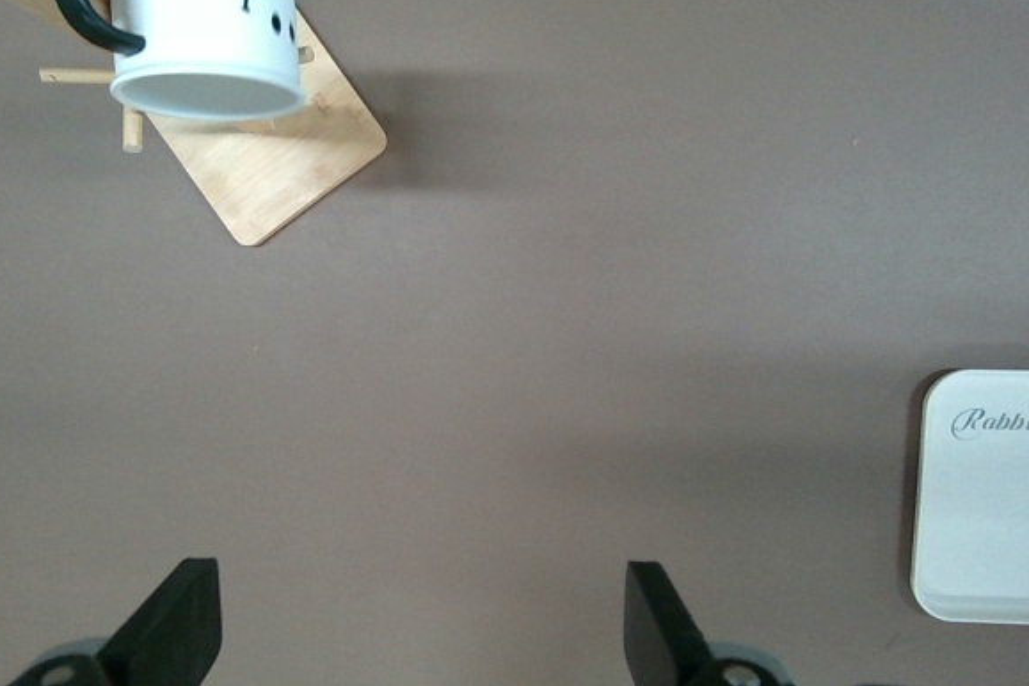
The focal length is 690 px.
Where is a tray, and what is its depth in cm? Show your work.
Position in the image: (976, 518)
Edges: (968, 370), (968, 622)
Span in the image = 622 - 370 = 252 px
Physical span ~ 22.2 cm
Depth = focal length * physical span / span in the image = 690 * 22.2 / 252 = 60.8 cm
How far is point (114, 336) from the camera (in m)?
0.629
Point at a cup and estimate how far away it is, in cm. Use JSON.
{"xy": [201, 11], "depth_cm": 31.2}
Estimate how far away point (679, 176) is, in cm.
58.4
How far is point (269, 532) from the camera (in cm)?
63.5
